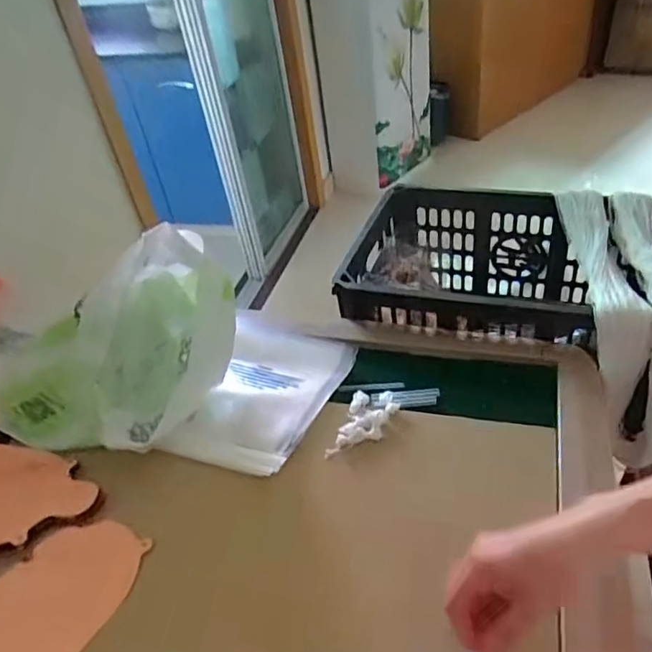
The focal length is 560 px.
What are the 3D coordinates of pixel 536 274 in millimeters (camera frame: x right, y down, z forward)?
(367, -89, 947)

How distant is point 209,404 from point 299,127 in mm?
2215

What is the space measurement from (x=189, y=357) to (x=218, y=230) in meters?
1.890

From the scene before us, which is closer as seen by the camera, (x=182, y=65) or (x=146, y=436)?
(x=146, y=436)

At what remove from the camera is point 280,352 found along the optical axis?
2.387 feet

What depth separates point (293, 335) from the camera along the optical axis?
0.740 metres

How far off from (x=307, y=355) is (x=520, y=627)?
413 millimetres

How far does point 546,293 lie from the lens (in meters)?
0.967

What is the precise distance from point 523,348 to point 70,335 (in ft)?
1.669

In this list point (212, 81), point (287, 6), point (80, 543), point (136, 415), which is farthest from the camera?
point (287, 6)

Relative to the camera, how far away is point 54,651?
472 millimetres

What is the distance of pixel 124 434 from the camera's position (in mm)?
624

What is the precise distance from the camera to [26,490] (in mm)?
592

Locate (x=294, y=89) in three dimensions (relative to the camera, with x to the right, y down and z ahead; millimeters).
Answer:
(-130, -1063, 2592)

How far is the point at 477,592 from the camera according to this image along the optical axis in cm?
38.5

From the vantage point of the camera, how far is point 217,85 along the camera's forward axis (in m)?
2.131

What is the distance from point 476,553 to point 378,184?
101.72 inches

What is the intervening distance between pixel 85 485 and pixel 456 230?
0.673 m

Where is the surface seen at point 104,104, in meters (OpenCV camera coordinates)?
(-0.508, -0.513, 1.381)

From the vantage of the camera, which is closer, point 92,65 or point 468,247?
point 468,247

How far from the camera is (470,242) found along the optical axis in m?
0.961

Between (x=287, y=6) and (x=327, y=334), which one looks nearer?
(x=327, y=334)

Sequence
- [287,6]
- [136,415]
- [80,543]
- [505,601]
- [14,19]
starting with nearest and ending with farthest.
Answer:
1. [505,601]
2. [80,543]
3. [136,415]
4. [14,19]
5. [287,6]
